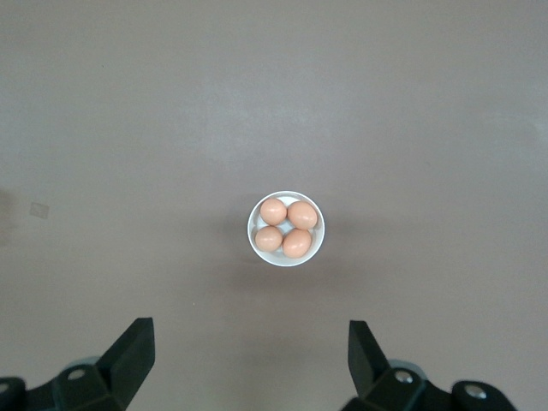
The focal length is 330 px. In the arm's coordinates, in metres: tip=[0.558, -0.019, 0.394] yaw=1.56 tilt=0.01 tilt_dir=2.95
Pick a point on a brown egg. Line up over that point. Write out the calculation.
Brown egg: pixel (297, 241)
Where the gripper would land: (266, 222)
Gap right in the picture: about 0.048 m
Gap up in the picture: about -0.030 m
Picture right, in the arm's axes = (cos(yaw), sin(yaw)) = (cos(1.56), sin(1.56)) = (0.011, 1.000)
Picture up, in the arm's axes = (-sin(yaw), cos(yaw)) = (-1.000, 0.011)
Move = gap right * picture right + gap up * picture up = 0.048 * (0.011, 1.000) + (-0.030) * (-1.000, 0.011) = (0.031, 0.048) m
Target = tip + move = (0.558, -0.019) + (0.031, 0.048) = (0.589, 0.029) m
Length of the move = sqrt(0.031^2 + 0.048^2) = 0.057 m
Lined up before moving (within 0.02 m)? 0.057 >= 0.02, so no
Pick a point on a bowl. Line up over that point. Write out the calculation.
Bowl: pixel (276, 257)
Where the gripper would land: (266, 222)
Gap right in the picture: about 0.017 m
Gap up in the picture: about -0.057 m
Picture right, in the arm's axes = (cos(yaw), sin(yaw)) = (cos(1.56), sin(1.56)) = (0.011, 1.000)
Picture up, in the arm's axes = (-sin(yaw), cos(yaw)) = (-1.000, 0.011)
Move = gap right * picture right + gap up * picture up = 0.017 * (0.011, 1.000) + (-0.057) * (-1.000, 0.011) = (0.057, 0.016) m
Target = tip + move = (0.558, -0.019) + (0.057, 0.016) = (0.615, -0.003) m
Length of the move = sqrt(0.057^2 + 0.016^2) = 0.059 m
Lined up before moving (within 0.02 m)? 0.059 >= 0.02, so no
